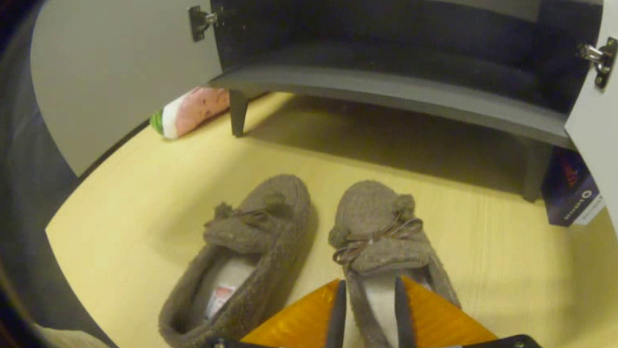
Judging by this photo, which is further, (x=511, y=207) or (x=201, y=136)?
(x=201, y=136)

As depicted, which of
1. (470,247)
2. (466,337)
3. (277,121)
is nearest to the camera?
(466,337)

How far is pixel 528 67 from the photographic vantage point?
1.076 feet

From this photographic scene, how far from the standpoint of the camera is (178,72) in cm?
29.0

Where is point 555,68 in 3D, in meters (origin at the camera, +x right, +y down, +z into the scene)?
(0.334, -0.180, 0.213)

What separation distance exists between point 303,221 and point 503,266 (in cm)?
21.2

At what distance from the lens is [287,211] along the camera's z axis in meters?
0.23

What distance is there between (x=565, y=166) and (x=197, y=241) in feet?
1.51

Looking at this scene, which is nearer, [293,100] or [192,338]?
[192,338]

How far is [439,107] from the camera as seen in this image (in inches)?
8.80

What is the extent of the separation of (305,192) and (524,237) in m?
0.25

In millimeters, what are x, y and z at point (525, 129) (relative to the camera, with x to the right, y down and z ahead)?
(204, -51, 182)

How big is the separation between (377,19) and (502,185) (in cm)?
45.0

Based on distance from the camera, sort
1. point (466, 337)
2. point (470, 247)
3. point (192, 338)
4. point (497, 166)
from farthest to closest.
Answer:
point (497, 166) > point (470, 247) > point (192, 338) > point (466, 337)

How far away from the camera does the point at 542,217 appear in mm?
222

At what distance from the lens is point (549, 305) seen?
143 mm

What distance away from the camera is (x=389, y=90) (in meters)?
0.26

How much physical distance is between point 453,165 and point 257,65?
0.34m

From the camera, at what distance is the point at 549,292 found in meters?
0.15

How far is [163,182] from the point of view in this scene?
38.7 cm

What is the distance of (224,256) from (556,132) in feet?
1.18

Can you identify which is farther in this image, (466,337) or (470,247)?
(470,247)

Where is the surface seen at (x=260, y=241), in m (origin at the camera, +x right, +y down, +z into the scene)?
(-0.040, 0.060, 0.200)
